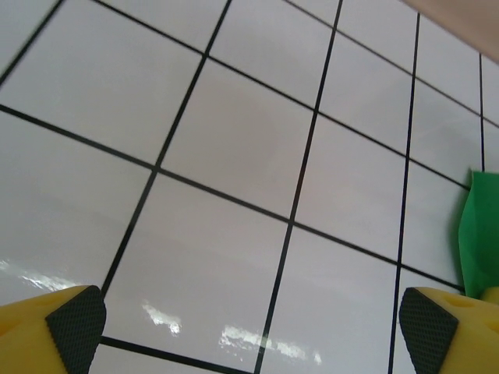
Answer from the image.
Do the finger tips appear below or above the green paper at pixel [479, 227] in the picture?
Below
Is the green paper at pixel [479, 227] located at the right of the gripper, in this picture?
Yes
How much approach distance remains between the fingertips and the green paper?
Approximately 17.2 cm
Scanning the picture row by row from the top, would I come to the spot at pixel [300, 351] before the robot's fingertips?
No
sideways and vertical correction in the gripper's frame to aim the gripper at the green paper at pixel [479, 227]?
21.4 cm right and 8.8 cm down
